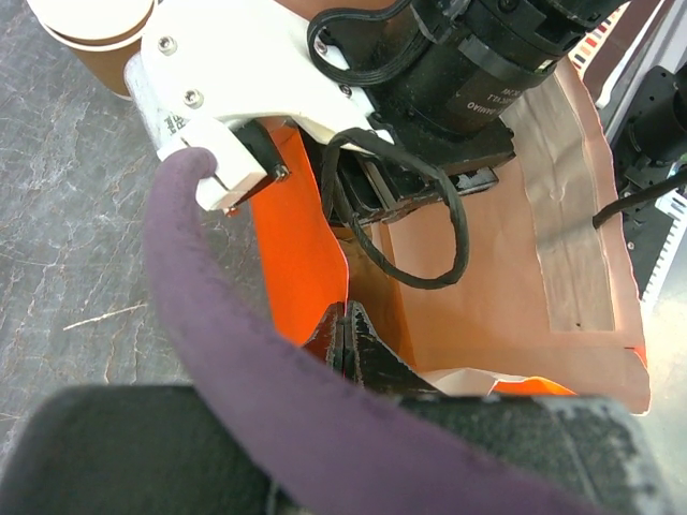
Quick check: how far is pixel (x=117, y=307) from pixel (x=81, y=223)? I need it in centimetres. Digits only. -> 8.4
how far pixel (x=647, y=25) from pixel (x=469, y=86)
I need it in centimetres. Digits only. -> 55.5
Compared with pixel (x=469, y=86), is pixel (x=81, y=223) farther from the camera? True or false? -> true
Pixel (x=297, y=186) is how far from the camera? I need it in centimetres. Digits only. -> 17.2
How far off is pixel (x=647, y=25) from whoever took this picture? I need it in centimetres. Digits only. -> 52.0
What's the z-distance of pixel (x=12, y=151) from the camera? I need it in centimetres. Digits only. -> 37.8
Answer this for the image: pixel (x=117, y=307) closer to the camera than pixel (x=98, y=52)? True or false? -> false
